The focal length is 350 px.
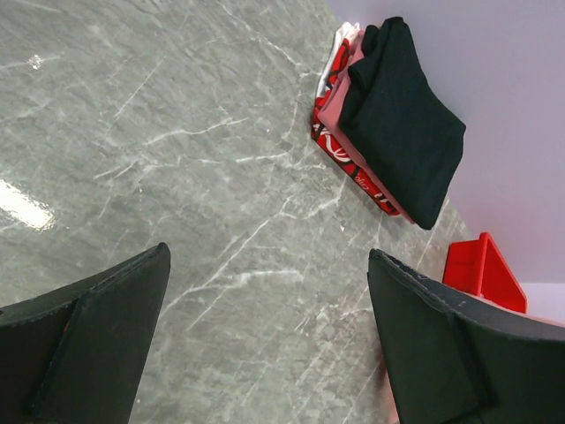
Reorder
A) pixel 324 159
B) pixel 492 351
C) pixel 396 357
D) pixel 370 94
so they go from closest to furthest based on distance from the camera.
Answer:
pixel 492 351 < pixel 396 357 < pixel 370 94 < pixel 324 159

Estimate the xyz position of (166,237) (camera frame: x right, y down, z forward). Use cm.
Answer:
(-10.8, 2.2, 32.4)

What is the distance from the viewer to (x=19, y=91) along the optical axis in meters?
0.260

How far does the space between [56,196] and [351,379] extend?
423 millimetres

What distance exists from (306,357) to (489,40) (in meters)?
0.515

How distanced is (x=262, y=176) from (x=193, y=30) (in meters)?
0.175

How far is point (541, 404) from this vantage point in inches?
2.13

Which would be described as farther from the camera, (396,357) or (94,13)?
(94,13)

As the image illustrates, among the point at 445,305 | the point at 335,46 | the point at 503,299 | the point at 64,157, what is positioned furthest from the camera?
the point at 503,299

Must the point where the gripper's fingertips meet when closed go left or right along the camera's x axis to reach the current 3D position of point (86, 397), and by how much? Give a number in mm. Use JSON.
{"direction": "left", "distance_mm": 44}

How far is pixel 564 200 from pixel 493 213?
0.128 m

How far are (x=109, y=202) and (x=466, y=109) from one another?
58.2cm

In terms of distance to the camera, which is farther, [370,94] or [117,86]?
[370,94]

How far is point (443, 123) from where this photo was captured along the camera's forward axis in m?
0.560

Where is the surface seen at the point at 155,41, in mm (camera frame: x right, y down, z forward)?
(-124, -171, 340)

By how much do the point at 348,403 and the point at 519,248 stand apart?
1.988ft

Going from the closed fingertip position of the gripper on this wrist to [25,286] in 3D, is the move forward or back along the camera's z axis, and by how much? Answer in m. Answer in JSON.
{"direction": "forward", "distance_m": 0.100}

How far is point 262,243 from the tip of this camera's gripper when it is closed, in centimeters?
25.2

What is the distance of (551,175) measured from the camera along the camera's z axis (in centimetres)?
62.6

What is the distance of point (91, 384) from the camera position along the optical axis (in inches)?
3.54

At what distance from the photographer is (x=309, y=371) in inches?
16.80

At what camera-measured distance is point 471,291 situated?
636 millimetres

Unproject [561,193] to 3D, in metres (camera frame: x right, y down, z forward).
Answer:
(0.531, -0.040, 0.646)

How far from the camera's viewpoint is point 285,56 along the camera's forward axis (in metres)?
0.464

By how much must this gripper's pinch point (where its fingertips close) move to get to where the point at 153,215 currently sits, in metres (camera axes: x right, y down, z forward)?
(-0.112, -0.016, 0.169)

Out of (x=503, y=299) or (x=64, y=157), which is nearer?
(x=64, y=157)

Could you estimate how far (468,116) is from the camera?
0.602m
